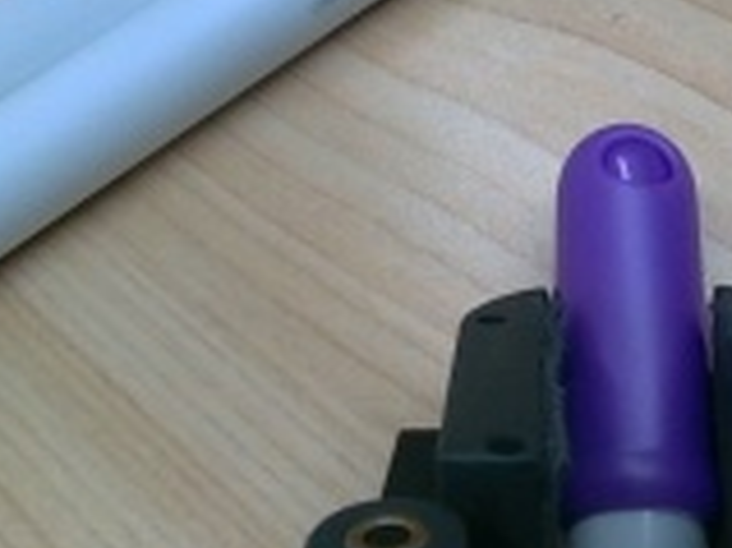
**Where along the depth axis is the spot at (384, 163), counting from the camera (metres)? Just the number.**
0.133

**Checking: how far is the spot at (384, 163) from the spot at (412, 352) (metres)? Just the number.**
0.028

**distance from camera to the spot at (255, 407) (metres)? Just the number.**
0.120

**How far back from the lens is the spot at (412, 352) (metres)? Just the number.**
0.120

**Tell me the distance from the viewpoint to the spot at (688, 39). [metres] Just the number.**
0.135

